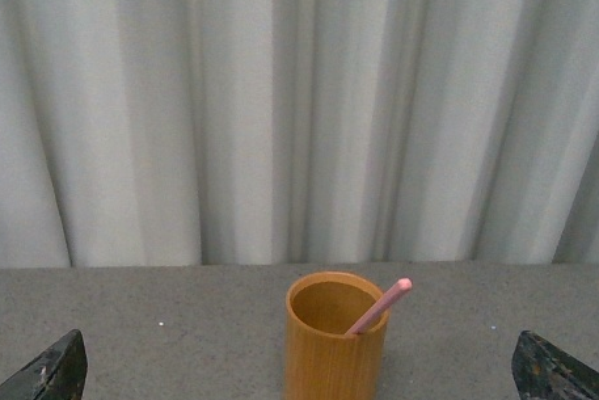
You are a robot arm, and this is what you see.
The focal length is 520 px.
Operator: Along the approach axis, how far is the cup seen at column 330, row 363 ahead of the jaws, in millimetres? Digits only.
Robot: 215
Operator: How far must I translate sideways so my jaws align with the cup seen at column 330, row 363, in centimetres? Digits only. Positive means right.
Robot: 5.6
